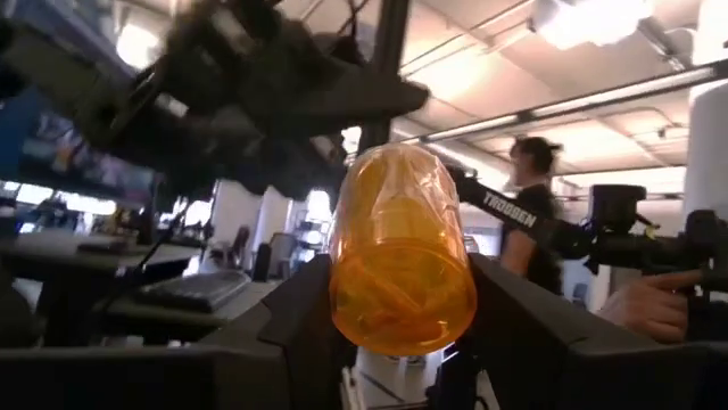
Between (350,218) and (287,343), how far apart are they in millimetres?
52

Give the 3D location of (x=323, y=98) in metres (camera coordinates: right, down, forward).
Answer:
(-0.019, -0.049, 0.163)

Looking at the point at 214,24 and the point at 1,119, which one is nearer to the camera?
the point at 214,24

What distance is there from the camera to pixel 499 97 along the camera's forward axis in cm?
336.1

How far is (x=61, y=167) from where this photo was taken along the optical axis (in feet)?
2.714

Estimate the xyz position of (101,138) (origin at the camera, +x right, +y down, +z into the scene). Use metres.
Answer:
(-0.188, -0.050, 0.259)

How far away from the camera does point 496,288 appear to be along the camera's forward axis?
0.274ft

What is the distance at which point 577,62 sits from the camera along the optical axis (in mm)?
2718

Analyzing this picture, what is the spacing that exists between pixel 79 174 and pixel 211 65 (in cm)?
92.5

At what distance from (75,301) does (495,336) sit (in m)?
0.860

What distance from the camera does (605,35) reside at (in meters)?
1.885

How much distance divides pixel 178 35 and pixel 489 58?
313.1 cm

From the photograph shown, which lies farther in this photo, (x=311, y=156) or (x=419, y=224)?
(x=311, y=156)

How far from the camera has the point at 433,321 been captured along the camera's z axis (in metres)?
0.097

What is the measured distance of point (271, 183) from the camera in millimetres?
210

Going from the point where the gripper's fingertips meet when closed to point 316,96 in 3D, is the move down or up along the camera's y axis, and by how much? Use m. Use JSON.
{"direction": "up", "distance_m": 0.069}

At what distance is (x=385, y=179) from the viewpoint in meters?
0.119

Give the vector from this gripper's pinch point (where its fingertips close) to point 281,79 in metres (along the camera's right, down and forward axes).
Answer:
(-0.049, -0.078, 0.059)

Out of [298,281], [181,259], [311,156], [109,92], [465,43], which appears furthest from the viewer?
[465,43]

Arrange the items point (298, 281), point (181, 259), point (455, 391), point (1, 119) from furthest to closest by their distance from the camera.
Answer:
point (181, 259) → point (1, 119) → point (455, 391) → point (298, 281)

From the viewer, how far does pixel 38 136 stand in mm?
790

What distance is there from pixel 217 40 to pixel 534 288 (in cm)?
15.7

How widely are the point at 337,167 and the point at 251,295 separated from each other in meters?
0.916

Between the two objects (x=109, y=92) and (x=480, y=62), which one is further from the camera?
(x=480, y=62)

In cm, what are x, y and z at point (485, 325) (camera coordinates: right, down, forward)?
(2.9, 2.9, 9.0)

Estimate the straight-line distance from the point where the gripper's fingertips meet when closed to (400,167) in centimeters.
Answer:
3.5

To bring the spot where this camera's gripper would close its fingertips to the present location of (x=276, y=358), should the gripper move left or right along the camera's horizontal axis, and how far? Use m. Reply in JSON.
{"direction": "left", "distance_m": 0.024}
